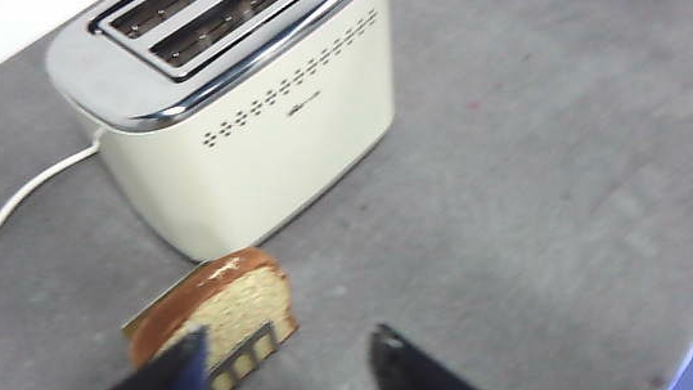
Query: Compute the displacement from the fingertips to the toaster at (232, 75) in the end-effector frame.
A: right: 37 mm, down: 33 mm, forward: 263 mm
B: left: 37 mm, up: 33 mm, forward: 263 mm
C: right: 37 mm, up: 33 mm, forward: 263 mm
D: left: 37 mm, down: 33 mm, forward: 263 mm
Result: B
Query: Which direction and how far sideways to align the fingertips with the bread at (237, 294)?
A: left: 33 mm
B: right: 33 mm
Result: A
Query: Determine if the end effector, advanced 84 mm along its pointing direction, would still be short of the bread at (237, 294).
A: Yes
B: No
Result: A
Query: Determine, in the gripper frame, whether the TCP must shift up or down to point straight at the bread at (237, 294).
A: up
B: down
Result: B
